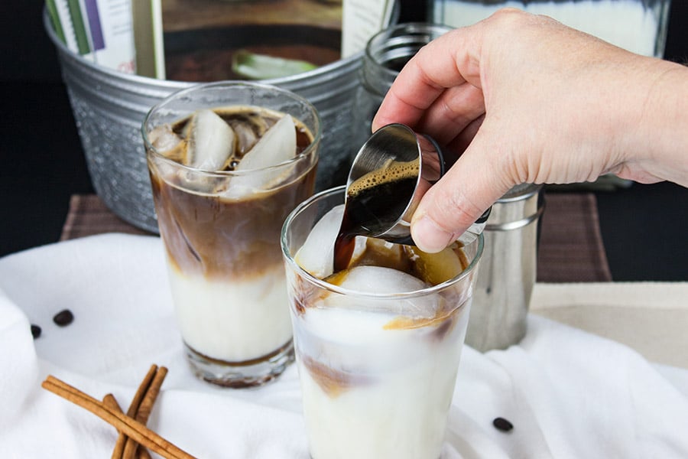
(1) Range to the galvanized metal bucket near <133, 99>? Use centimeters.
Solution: about 73.6 centimeters
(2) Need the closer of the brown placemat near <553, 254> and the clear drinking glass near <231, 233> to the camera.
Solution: the clear drinking glass
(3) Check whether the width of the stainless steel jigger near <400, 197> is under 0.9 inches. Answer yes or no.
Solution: no
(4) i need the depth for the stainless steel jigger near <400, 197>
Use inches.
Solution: about 21.9 inches
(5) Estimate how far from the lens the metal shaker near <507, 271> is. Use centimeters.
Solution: about 69.8 centimeters
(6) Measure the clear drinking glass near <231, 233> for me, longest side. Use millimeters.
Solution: about 154 millimeters
